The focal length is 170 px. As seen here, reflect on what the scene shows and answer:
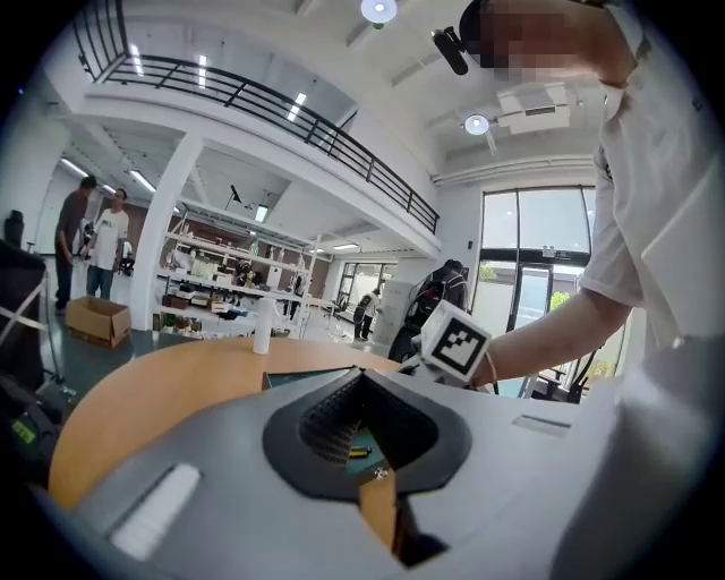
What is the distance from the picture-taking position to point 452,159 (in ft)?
13.12

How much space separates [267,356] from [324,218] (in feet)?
12.97

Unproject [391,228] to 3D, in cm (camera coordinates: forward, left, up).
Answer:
(321.4, -56.2, 118.3)

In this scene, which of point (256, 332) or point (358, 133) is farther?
point (358, 133)

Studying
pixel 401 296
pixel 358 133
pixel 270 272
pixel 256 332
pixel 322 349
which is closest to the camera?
pixel 256 332

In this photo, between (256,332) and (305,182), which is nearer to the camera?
(256,332)

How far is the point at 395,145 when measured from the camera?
10.909ft

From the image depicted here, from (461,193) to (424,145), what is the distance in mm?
1676

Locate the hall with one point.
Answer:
(95, 245)

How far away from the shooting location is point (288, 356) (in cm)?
58.0

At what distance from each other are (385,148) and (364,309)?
3925 millimetres

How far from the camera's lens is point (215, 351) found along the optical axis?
43.9 centimetres

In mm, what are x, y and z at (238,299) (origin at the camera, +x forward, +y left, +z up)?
(4485, 3729, -331)

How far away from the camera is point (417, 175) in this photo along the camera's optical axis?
390.0 centimetres

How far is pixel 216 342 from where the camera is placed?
494 mm

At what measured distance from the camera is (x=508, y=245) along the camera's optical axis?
330.3 cm

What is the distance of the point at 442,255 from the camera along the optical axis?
4.33m

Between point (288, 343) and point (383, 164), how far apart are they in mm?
3693
